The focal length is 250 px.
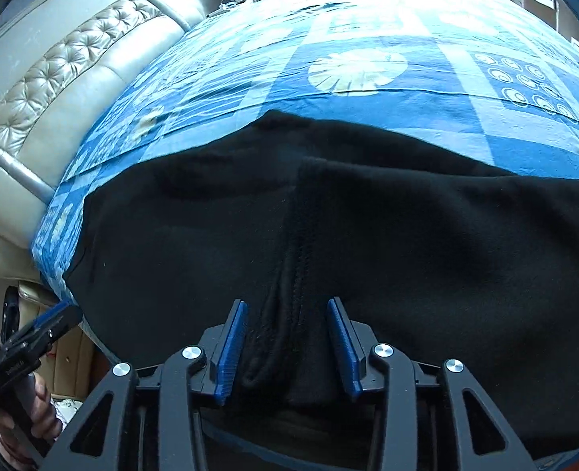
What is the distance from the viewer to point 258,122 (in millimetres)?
189

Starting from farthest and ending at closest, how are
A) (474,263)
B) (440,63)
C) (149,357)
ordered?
(440,63), (149,357), (474,263)

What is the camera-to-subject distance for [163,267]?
0.520ft

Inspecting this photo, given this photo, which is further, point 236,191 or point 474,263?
point 236,191

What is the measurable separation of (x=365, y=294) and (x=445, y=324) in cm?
4.2

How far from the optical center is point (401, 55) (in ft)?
0.740

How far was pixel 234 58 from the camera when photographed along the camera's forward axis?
39.9 cm

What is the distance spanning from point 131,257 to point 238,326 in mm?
138

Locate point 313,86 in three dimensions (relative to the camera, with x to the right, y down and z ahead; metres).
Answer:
(0.028, -0.170, 0.240)

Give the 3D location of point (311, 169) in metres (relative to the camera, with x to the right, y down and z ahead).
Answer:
(0.011, -0.035, 0.125)

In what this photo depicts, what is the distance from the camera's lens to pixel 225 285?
0.452 ft

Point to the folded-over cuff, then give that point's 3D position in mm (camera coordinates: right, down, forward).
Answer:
(300, 296), at (5, 28, 111)

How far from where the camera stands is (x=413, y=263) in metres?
0.107

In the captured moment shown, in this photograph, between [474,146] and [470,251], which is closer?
[470,251]

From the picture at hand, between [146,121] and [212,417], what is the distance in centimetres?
54.4

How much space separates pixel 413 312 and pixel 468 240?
0.149ft

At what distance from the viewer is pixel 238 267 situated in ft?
0.462

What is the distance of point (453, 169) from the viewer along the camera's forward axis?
122 mm
